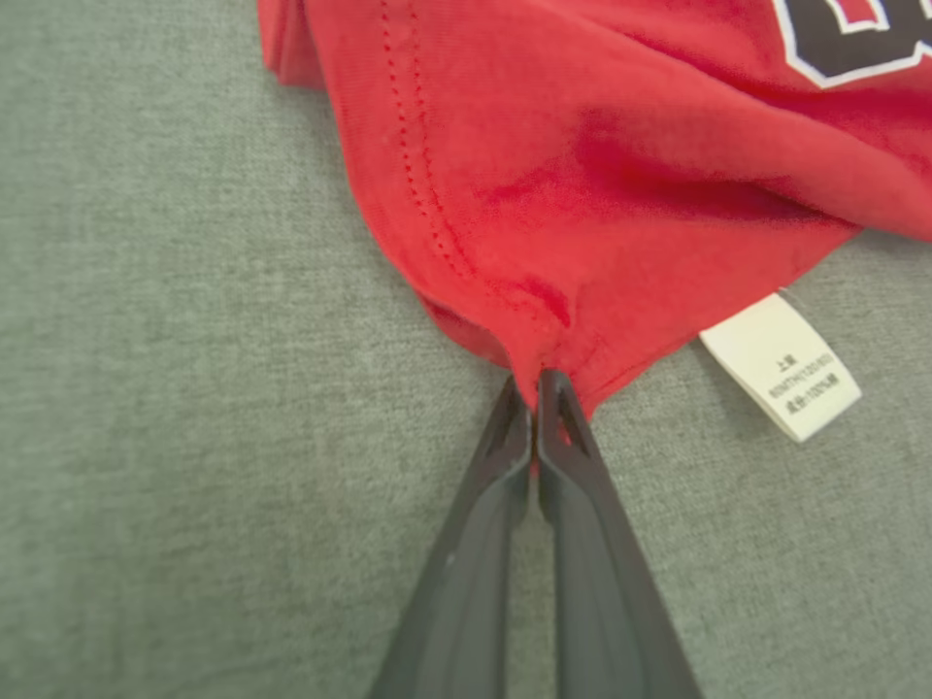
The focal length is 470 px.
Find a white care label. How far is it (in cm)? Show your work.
Position in the image: (765, 343)
Edge pixels: (737, 313), (832, 419)
Size in the image = √((832 − 737)² + (419 − 313)²) = 142 px
Physical size ≈ 3.1 cm
Distance = focal length × physical size ÷ size in the image = 470 × 3.1 ÷ 142 = 10.3 cm
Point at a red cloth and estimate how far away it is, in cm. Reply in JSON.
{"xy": [618, 161], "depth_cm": 10.9}
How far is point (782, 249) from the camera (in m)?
0.12
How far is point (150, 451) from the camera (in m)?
0.08
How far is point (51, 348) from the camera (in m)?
0.08
